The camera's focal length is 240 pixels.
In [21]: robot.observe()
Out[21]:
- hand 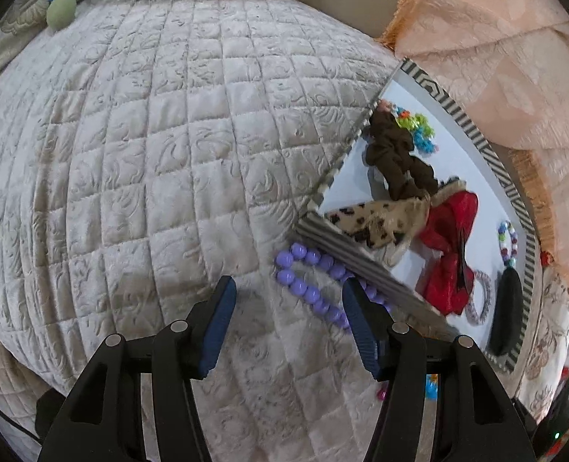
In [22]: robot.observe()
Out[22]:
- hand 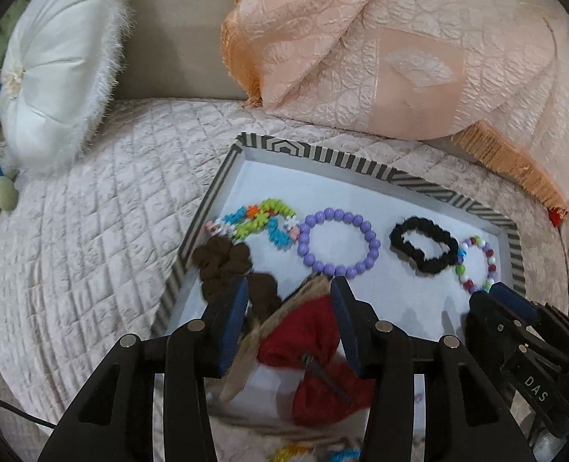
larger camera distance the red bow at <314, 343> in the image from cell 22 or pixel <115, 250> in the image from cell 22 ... pixel <115, 250> in the image from cell 22
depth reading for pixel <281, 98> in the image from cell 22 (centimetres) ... 25.2
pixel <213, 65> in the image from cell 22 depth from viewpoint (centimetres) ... 26.7
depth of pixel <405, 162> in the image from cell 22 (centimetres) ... 24.8
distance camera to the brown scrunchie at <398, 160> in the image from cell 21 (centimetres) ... 15.0
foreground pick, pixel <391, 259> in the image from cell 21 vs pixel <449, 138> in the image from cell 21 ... pixel <391, 259> in the image from cell 21
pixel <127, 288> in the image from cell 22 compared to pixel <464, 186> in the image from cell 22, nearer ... pixel <127, 288> in the image from cell 22
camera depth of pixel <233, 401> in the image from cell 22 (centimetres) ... 14.1
